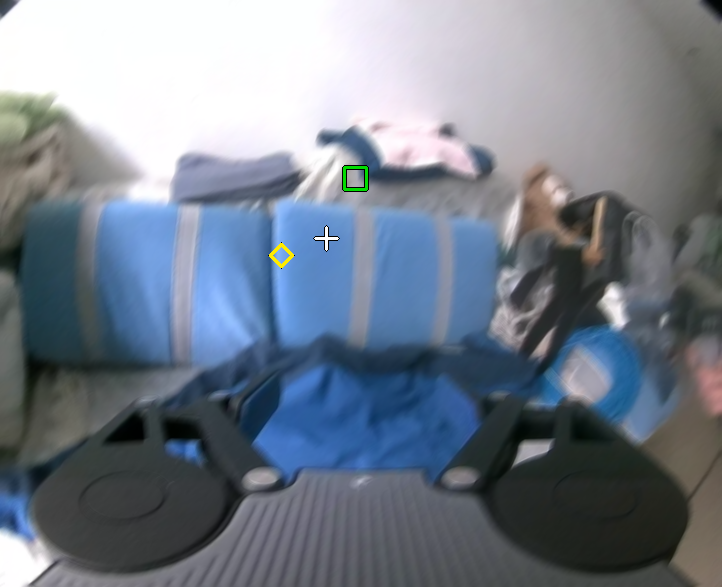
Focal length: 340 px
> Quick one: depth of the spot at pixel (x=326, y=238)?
686 mm
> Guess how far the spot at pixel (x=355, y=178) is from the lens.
769 mm
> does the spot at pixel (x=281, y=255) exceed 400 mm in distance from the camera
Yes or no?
Yes
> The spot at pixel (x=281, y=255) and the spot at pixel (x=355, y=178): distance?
270 mm
